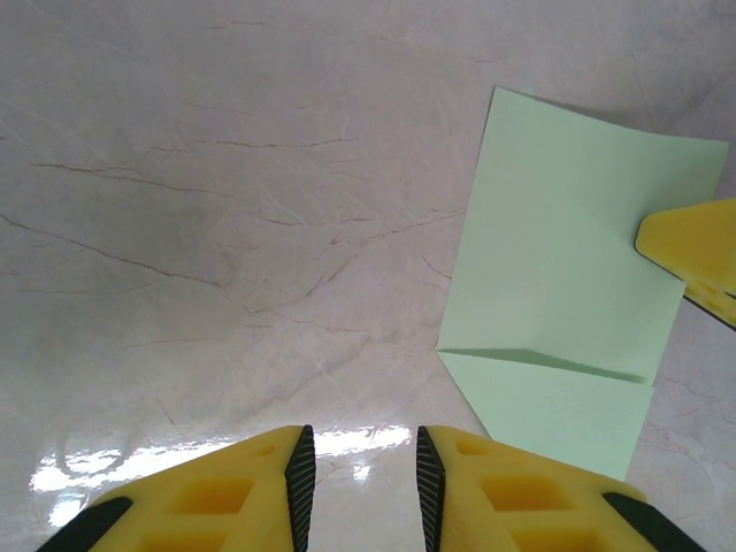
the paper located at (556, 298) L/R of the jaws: Right
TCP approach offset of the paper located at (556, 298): 10 cm
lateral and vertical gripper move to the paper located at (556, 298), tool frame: 8 cm right, 2 cm down
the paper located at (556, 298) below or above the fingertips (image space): Above
